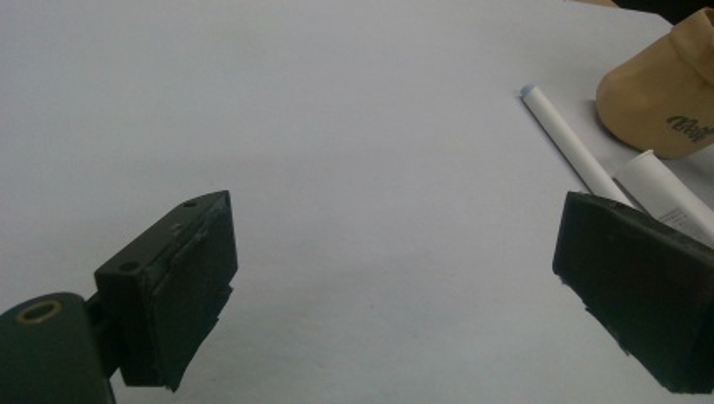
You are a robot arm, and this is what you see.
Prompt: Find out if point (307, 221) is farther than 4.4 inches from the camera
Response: yep

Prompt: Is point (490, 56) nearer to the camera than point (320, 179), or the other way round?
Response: point (320, 179)

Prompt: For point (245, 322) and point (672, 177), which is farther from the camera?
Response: point (672, 177)

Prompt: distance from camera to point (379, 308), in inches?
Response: 5.6

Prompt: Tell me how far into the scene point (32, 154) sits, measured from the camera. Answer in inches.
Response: 5.5

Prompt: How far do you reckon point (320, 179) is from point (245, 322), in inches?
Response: 2.9

